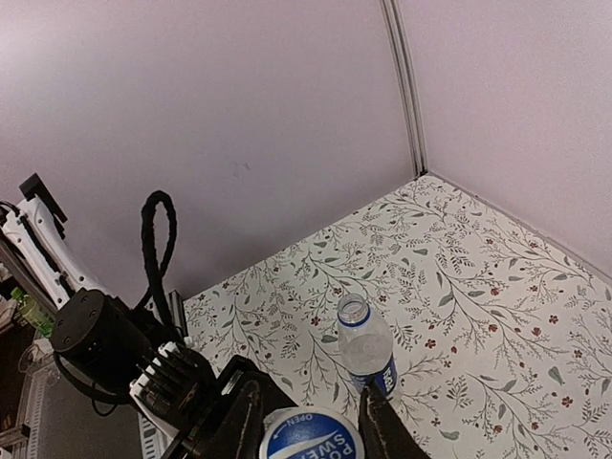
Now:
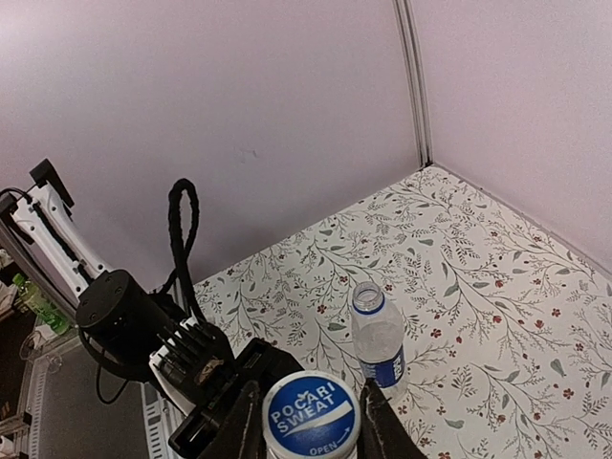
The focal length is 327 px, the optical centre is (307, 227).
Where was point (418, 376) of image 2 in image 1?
[412, 387]
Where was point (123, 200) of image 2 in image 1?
[118, 214]
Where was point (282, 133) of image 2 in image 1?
[274, 146]
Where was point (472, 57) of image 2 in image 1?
[463, 64]
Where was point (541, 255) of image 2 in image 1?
[538, 262]
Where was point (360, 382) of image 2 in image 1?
[354, 394]
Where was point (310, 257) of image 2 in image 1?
[304, 269]
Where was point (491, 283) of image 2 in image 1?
[486, 291]
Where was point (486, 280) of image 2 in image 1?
[481, 289]
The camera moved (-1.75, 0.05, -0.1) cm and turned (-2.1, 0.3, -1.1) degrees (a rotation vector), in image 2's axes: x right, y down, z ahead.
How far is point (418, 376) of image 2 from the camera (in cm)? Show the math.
Match in image 1: (412, 387)
Lens distortion: too large to triangulate
Depth ≈ 42.7 cm
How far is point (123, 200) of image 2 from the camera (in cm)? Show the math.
Match in image 1: (118, 214)
Lens distortion: too large to triangulate
Depth ≈ 61.4 cm
